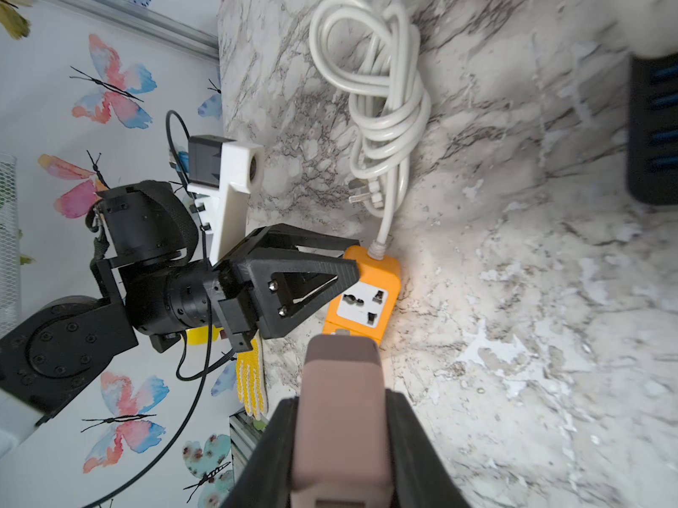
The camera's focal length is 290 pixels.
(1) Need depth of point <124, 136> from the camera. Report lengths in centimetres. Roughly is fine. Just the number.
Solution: 51
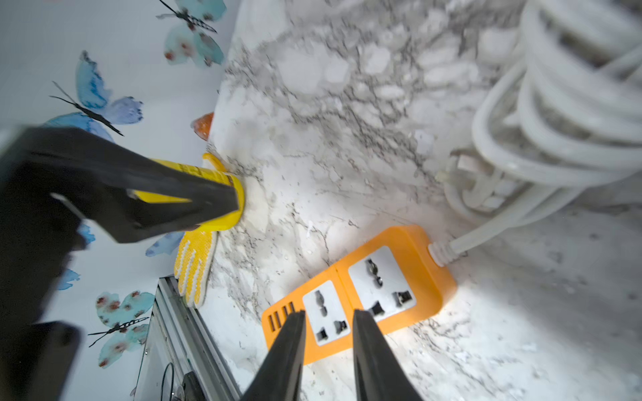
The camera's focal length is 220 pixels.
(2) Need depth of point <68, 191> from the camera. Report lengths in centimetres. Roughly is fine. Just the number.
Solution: 9
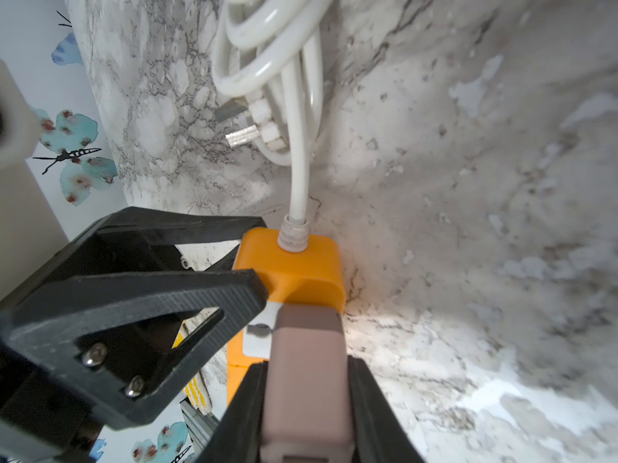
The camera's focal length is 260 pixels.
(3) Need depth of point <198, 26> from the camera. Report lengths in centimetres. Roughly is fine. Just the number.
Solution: 17
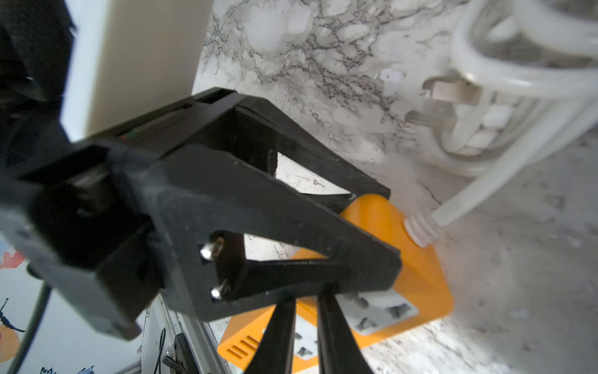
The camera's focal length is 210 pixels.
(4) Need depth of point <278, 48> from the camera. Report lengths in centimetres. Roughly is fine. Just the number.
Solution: 21
